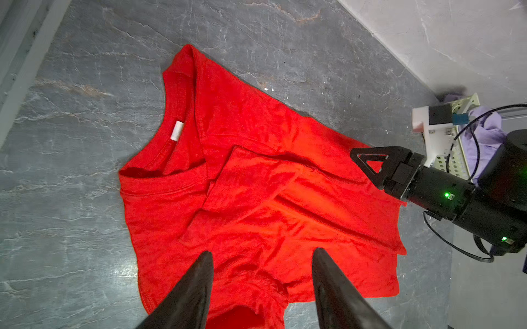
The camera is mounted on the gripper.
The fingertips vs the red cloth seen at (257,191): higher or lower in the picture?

lower

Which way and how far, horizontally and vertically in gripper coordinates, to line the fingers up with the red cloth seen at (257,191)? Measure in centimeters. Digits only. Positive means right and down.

-0.7, 9.8

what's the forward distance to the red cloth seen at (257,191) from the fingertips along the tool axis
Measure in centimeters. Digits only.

19.2

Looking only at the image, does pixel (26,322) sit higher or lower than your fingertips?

lower

